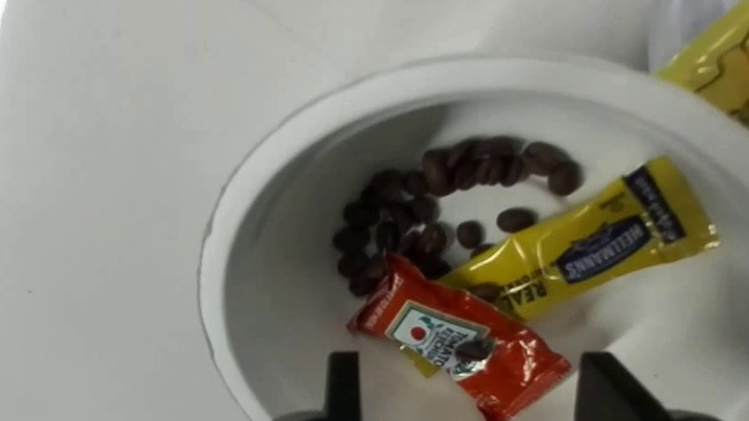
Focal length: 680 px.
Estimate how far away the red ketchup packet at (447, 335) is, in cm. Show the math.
Physical span ≈ 6.3 cm
Opposite edges: (378, 288), (539, 397)
Span in pixels = √((539 − 378)² + (397 − 288)²) = 194 px
Distance = focal length × physical span ÷ span in pixels = 680 × 6.3 ÷ 194 = 22.1 cm
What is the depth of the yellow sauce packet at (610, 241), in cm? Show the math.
Physical span ≈ 6.2 cm
Opposite edges: (495, 303), (694, 197)
Span in pixels = √((694 − 495)² + (303 − 197)²) = 225 px
Distance = focal length × physical span ÷ span in pixels = 680 × 6.2 ÷ 225 = 18.7 cm
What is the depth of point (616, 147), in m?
0.179
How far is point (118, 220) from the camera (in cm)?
24.3
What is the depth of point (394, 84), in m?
0.133
